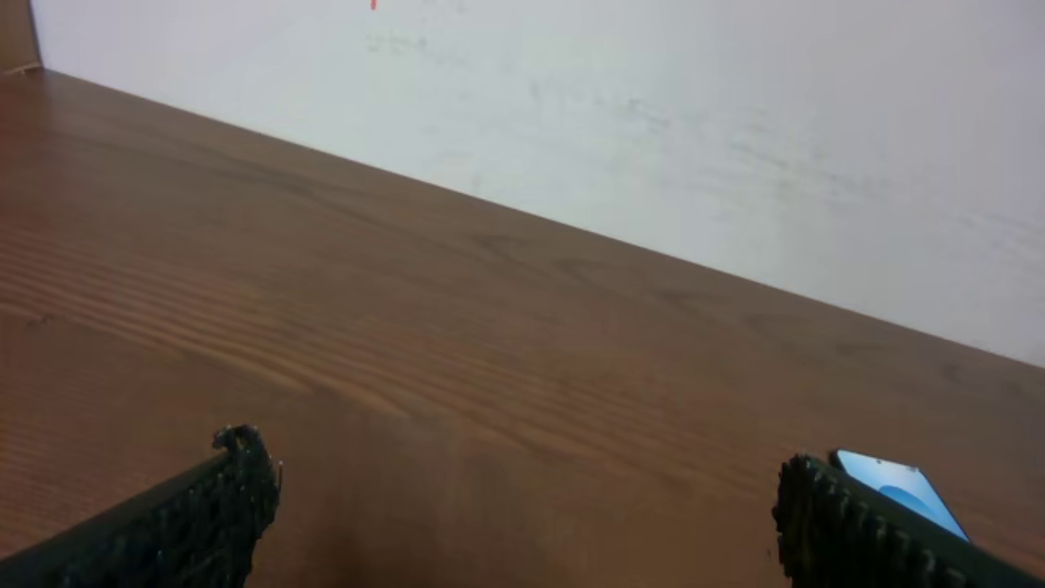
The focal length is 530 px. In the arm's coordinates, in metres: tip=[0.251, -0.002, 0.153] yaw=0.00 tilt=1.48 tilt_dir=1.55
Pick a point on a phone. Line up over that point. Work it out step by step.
Phone: pixel (893, 479)
Where the gripper would land: below the picture
Gap right in the picture ≈ 0.322 m
Gap up in the picture ≈ 0.193 m
Picture right, in the arm's axes = (cos(yaw), sin(yaw)) = (cos(0.00), sin(0.00)) = (1.000, 0.000)
Picture up, in the arm's axes = (-sin(yaw), cos(yaw)) = (0.000, 1.000)
Move = gap right * picture right + gap up * picture up = 0.322 * (1.000, 0.000) + 0.193 * (0.000, 1.000) = (0.322, 0.193) m
Goal = tip + move = (0.251, -0.002) + (0.322, 0.193) = (0.573, 0.191) m
Distance to move = sqrt(0.322^2 + 0.193^2) = 0.375 m
Lined up already (within 0.02 m)? 0.375 >= 0.02, so no
